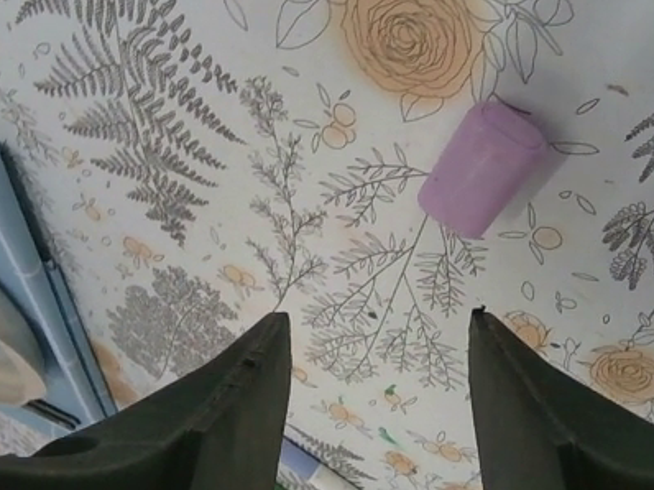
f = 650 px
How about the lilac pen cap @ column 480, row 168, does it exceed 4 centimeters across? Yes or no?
No.

